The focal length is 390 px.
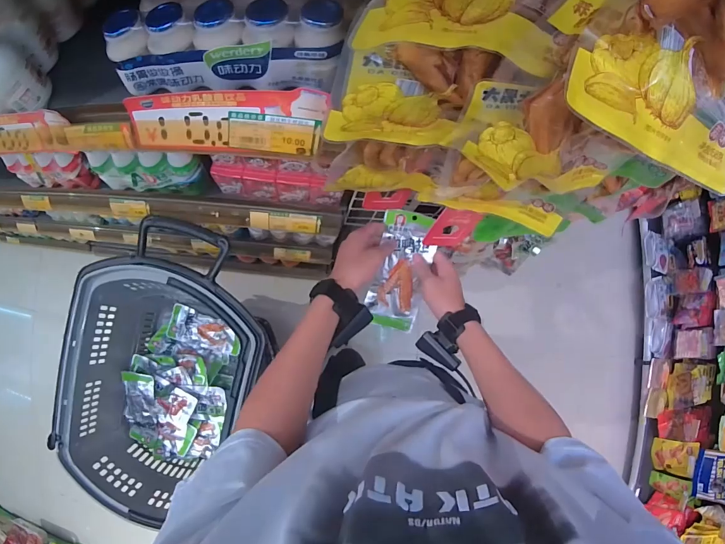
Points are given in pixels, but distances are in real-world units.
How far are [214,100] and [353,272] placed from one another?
0.278 m

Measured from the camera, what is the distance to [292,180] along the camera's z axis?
0.538 m

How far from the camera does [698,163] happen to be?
0.571ft

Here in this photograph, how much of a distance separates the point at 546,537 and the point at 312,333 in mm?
323

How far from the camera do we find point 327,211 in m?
0.631

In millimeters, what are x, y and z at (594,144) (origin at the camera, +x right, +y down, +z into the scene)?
(195, -106, 272)

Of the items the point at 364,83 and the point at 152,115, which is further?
the point at 152,115

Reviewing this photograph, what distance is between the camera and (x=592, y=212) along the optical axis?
1.447 feet

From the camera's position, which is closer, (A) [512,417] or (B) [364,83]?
(B) [364,83]

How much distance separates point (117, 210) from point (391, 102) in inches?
22.71

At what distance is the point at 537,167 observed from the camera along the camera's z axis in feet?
0.869

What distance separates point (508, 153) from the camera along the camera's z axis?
26.5cm

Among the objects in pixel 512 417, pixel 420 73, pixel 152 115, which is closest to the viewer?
pixel 420 73

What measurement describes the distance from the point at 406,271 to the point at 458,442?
0.299 metres

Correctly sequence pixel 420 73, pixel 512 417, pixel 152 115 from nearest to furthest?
pixel 420 73 → pixel 152 115 → pixel 512 417

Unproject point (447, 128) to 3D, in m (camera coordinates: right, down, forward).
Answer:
(0.069, -0.118, 0.299)

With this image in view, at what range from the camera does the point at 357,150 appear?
33.8 centimetres

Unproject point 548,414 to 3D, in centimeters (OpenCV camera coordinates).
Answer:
(21.4, 16.8, 39.3)

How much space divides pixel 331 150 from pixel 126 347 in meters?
0.723

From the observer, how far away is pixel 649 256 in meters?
1.461

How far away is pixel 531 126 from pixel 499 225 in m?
0.314

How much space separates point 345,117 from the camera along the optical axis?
26.5 centimetres

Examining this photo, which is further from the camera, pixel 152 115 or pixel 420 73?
pixel 152 115
